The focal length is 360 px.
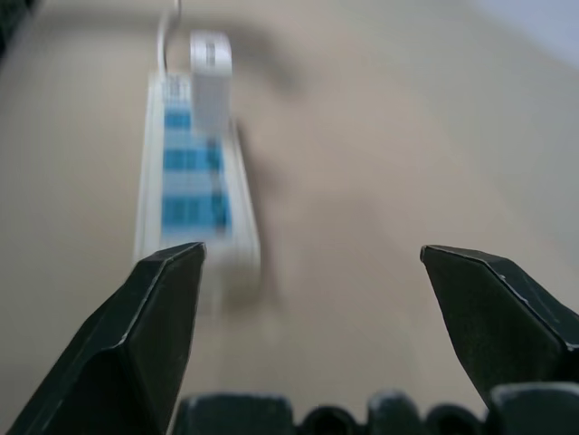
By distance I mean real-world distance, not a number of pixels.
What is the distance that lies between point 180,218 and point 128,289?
12.7 cm

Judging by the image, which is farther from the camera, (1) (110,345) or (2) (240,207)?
(2) (240,207)

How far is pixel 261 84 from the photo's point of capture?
0.347 metres

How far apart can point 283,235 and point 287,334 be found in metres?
0.070

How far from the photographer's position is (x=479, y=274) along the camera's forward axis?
0.255ft

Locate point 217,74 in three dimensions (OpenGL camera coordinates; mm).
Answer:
(-40, 85, -215)

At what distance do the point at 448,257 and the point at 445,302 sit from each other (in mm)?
12

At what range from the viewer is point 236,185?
0.222m

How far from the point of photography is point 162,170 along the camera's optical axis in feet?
0.709

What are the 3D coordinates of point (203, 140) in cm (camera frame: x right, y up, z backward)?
(-5.4, 5.1, -24.1)

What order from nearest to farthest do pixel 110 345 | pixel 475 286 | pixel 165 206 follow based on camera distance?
1. pixel 110 345
2. pixel 475 286
3. pixel 165 206

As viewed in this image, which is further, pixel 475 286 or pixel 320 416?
pixel 475 286

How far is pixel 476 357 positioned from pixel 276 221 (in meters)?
0.176

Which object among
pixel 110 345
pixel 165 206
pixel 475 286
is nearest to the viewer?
pixel 110 345

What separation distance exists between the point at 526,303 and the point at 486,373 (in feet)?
0.066

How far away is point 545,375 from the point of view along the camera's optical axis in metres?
0.061

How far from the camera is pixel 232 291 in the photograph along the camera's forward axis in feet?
0.662

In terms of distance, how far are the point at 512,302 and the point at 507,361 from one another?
12 mm

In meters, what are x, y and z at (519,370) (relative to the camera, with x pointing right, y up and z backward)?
(0.043, -0.028, -0.066)

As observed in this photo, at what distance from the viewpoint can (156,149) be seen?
228 mm

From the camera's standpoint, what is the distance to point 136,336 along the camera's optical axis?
0.197ft

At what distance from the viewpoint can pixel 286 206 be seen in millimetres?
255

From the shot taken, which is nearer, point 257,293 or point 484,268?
point 484,268
